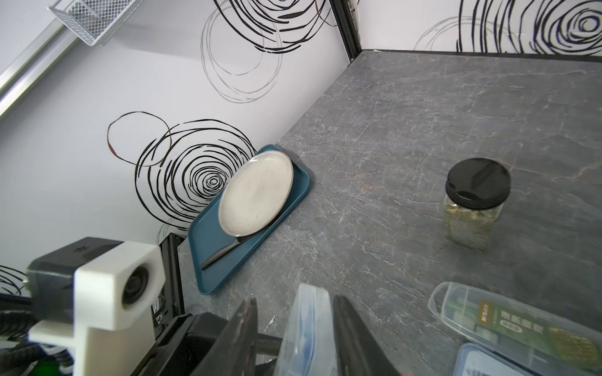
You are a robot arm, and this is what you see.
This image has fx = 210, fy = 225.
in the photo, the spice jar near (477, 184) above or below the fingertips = above
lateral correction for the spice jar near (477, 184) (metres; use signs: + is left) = -0.150
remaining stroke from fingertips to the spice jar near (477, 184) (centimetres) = 9.5
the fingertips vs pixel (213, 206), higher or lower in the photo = lower
